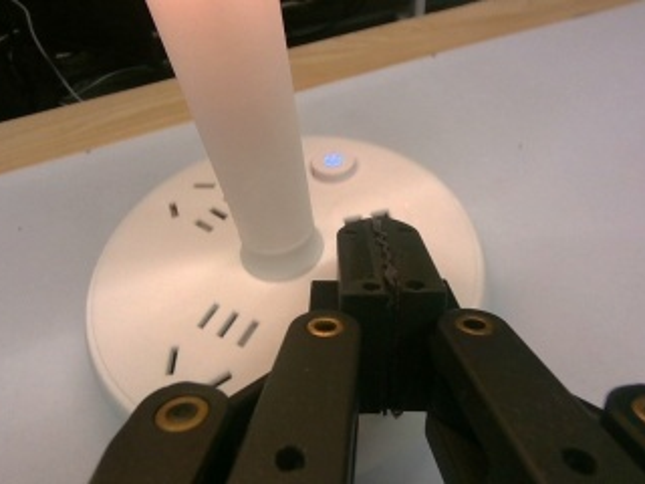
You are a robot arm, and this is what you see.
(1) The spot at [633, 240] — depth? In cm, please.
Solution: 15.5
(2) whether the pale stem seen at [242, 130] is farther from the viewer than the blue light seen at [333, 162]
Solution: Nope.
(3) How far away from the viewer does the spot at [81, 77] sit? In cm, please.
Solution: 149.0
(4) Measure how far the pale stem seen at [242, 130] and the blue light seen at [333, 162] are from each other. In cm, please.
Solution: 6.7
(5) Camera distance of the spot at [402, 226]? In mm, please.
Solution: 107
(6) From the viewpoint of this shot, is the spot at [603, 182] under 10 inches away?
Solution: Yep.
